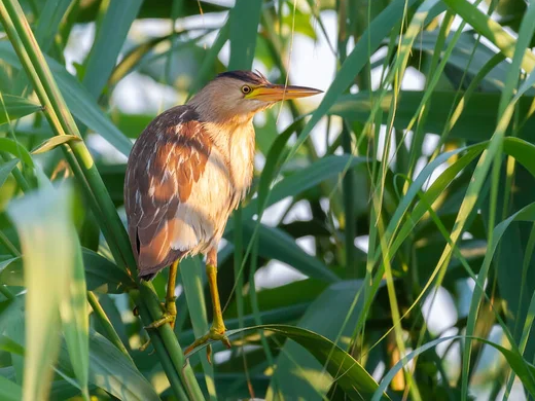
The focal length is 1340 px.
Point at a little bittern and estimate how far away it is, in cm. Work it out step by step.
Position in the image: (194, 178)
Edge pixels: (147, 326), (236, 71)
Apparent size = √((236 - 147)² + (326 - 71)²) = 270 px
Physical size ≈ 21.0 cm
Depth = focal length · physical size / apparent size = 1340 · 21.0 / 270 = 104.2 cm
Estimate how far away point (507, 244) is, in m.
0.992
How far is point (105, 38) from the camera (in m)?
0.917
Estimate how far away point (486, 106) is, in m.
0.920
